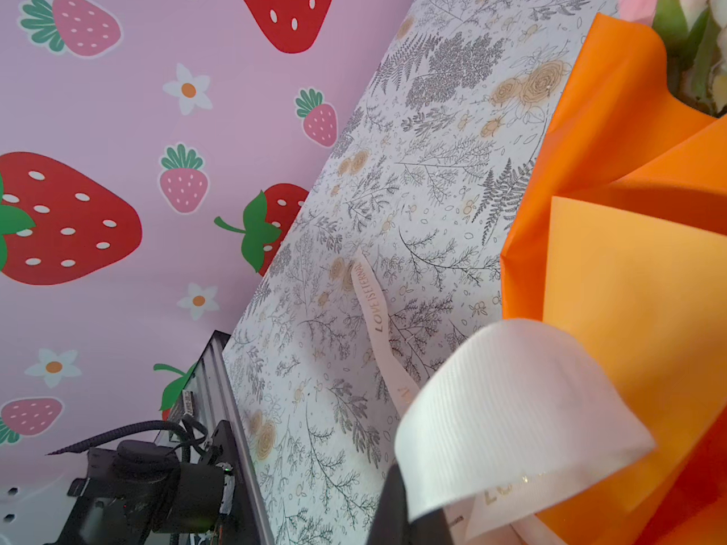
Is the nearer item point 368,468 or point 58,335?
point 368,468

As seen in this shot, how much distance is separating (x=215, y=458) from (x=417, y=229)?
1.224 feet

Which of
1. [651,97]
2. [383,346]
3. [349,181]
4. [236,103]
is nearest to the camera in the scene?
[651,97]

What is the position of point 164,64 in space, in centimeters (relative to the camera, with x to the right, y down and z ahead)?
(-27.6, -27.6, 58.0)

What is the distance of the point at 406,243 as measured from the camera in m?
0.390

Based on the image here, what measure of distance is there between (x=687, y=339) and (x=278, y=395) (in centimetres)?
44.2

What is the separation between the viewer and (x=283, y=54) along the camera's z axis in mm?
636

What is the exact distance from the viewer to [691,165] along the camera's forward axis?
0.458 feet

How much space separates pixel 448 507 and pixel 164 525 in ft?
1.350

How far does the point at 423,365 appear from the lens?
1.018ft

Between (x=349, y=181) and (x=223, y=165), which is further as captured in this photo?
(x=223, y=165)

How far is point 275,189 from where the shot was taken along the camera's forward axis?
2.286 ft

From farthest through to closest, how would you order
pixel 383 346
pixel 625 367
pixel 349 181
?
1. pixel 349 181
2. pixel 383 346
3. pixel 625 367

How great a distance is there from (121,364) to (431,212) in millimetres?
587

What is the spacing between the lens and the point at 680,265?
0.101m

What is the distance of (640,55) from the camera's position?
15.1 cm

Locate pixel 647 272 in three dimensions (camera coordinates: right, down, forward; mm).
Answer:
(89, 0, 110)

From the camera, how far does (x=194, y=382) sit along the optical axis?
711mm

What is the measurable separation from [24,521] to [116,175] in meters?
0.417

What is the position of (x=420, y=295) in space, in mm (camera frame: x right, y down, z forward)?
(54, 20, 343)

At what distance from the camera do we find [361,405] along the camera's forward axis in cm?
35.1

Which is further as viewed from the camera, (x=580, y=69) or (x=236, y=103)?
(x=236, y=103)

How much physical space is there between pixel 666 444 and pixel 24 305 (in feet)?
2.471
